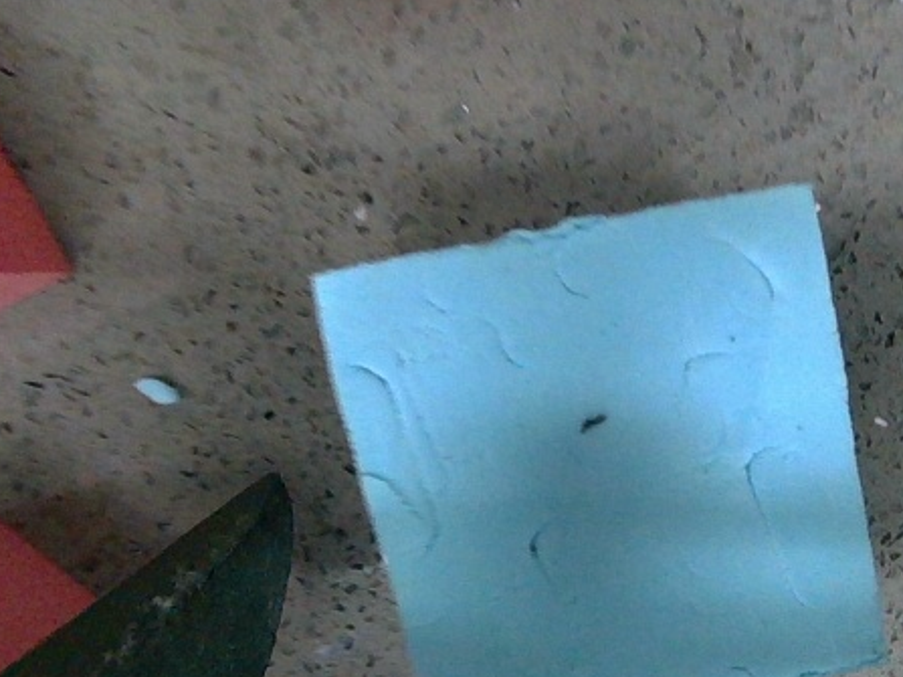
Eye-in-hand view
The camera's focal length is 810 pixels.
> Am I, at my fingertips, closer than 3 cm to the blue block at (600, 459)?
yes
